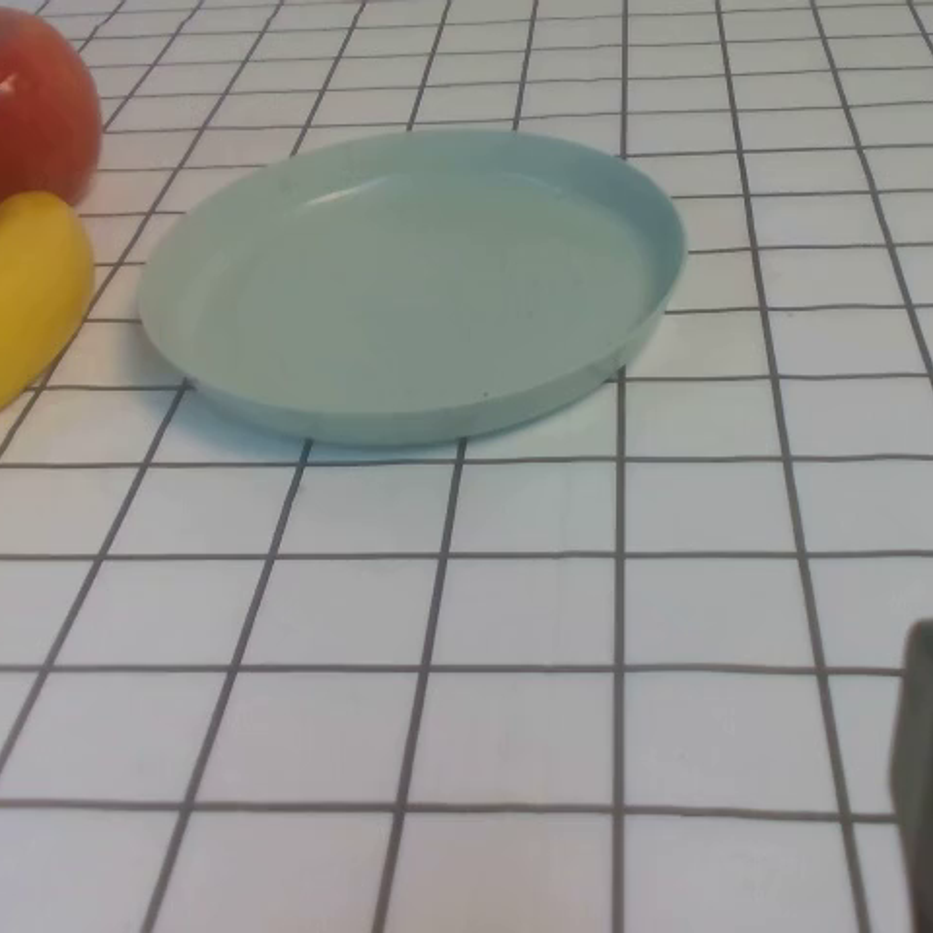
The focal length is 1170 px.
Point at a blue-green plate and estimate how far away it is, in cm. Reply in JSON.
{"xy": [407, 286], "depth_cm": 42.0}
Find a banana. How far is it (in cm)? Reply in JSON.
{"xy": [6, 310], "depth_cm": 37.1}
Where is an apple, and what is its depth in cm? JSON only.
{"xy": [14, 125], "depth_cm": 42.5}
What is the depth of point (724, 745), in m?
0.268
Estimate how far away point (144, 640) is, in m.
0.302
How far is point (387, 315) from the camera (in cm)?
40.7
